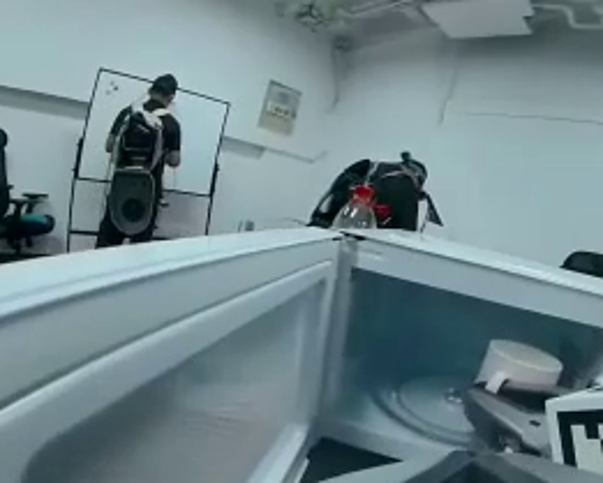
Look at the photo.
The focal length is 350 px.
Input: Tell me which of the cup @ x=523, y=368 and the spot at pixel x=197, y=451 sits nearer to the lens. Answer in a sentence.
Output: In the comparison between the cup @ x=523, y=368 and the spot at pixel x=197, y=451, the closer to the camera is the spot at pixel x=197, y=451.
Input: Looking at this photo, what's the depth of the spot at pixel x=463, y=181? In feet, please. A rough figure will do. Answer in a sentence.
Output: The distance between the camera and the spot at pixel x=463, y=181 comes out to 10 ft.
Input: From where this photo was taken, how far away is the spot at pixel x=366, y=211? In feet, please. A rough figure will do. Answer in a sentence.
Output: From the look of it, the spot at pixel x=366, y=211 is 2 ft from the camera.
